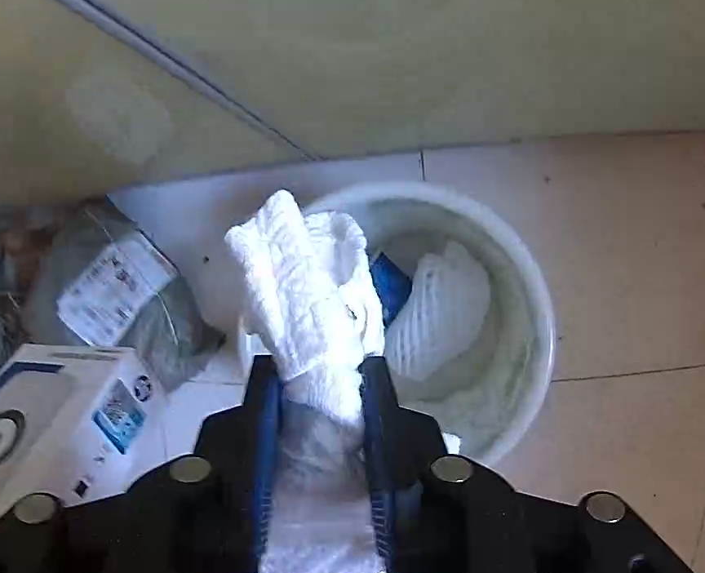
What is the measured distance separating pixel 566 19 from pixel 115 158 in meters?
0.31

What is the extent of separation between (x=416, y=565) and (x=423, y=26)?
18.1 cm

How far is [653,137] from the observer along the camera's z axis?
1.252 feet

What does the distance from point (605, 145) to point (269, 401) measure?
40.3 cm

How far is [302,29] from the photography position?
174 mm

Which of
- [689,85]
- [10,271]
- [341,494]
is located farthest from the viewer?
[10,271]

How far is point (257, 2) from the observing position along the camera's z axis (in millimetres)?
149

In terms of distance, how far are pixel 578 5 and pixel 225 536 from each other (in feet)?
0.64

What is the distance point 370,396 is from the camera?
10.9cm

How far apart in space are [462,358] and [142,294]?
0.30m

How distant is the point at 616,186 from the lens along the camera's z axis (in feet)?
1.29

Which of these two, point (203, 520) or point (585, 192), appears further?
point (585, 192)

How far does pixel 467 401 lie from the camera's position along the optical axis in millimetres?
337

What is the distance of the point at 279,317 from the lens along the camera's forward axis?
4.79 inches

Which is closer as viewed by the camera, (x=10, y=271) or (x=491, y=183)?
(x=491, y=183)

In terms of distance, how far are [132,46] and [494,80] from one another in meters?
0.17

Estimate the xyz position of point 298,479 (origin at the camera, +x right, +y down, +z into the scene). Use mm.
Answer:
(-12, 46, 112)

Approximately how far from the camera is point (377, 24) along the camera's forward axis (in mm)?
173

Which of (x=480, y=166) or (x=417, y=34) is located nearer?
(x=417, y=34)

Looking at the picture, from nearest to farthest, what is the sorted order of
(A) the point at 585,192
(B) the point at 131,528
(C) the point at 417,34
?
(B) the point at 131,528 → (C) the point at 417,34 → (A) the point at 585,192

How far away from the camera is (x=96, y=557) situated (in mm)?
61

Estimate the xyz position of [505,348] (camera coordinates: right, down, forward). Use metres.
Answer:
(0.105, 0.044, 0.333)

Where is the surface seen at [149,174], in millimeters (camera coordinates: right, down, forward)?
(-175, -96, 401)
